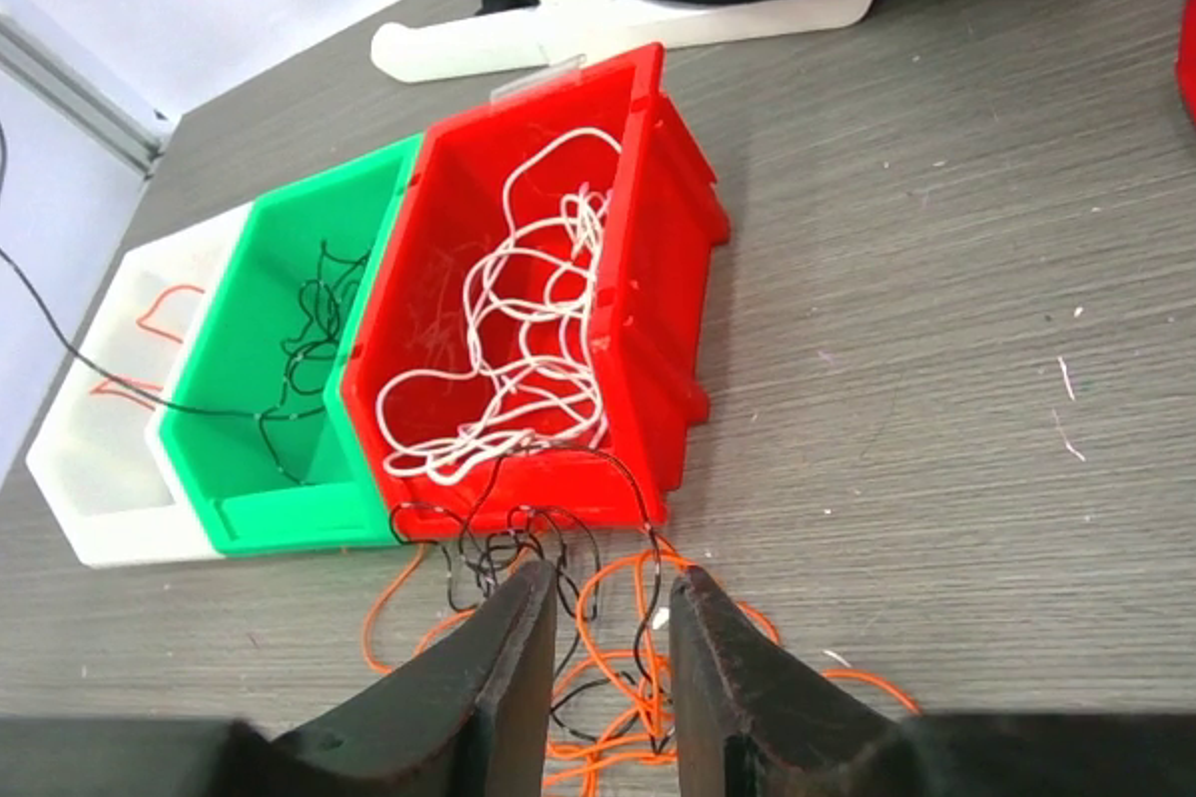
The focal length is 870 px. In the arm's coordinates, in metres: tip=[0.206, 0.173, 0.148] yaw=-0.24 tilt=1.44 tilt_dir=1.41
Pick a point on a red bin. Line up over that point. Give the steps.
Red bin: at (691, 290)
Spot straight below the gripper: (855, 754)
Error right in the picture ≈ -0.035 m
Error up in the picture ≈ 0.184 m
Picture right, in the arm's axes = (cos(yaw), sin(yaw)) = (cos(-0.24), sin(-0.24)) = (0.971, -0.238)
Picture up, in the arm's axes = (-sin(yaw), cos(yaw)) = (0.238, 0.971)
Move = error right × picture right + error up × picture up = -0.035 × (0.971, -0.238) + 0.184 × (0.238, 0.971) = (0.010, 0.187) m
New position = tip + move = (0.206, 0.173) + (0.010, 0.187) = (0.216, 0.360) m
Distance to move = √(0.010² + 0.187²) = 0.187 m
Lined up to begin with (within 0.02 m)? 0.187 ≥ 0.02, so no
